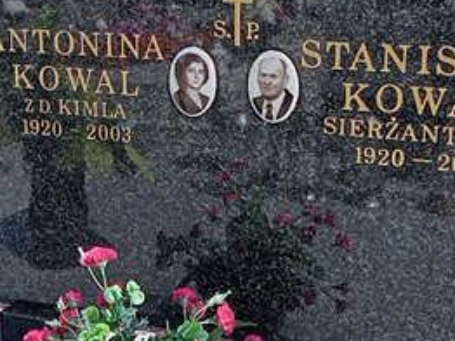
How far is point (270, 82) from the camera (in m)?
1.536
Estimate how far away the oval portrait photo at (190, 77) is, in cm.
159.3
